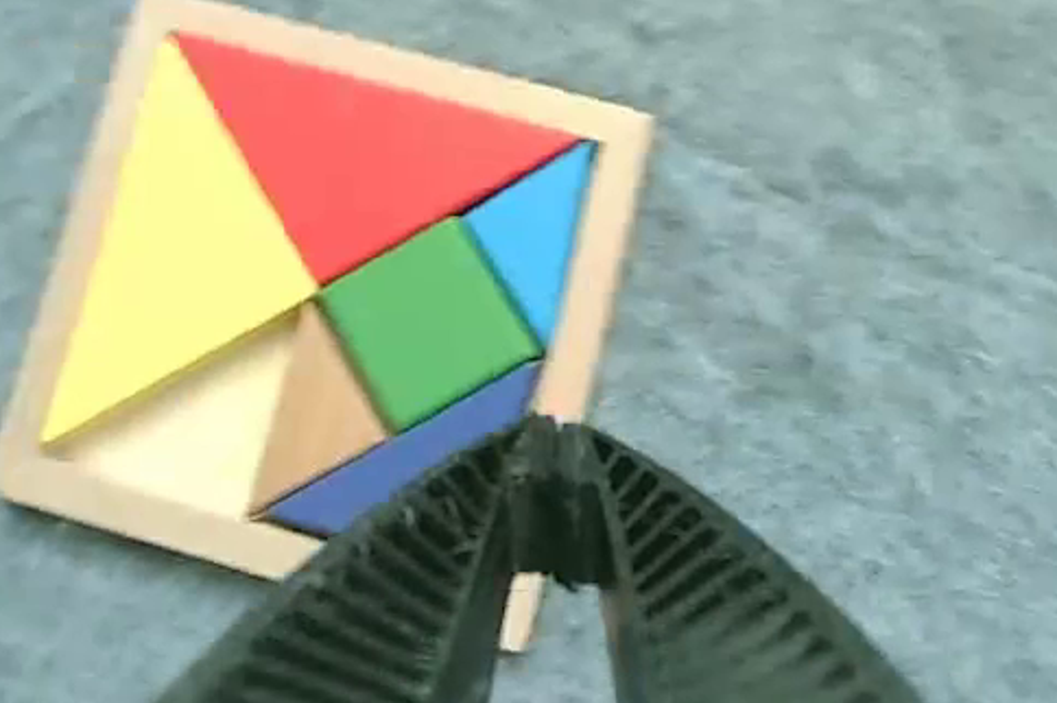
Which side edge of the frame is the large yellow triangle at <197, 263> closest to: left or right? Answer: left
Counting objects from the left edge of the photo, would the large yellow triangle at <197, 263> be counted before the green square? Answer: yes
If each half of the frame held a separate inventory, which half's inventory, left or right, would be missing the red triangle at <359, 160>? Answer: right
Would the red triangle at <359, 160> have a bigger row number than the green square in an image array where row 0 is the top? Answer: no
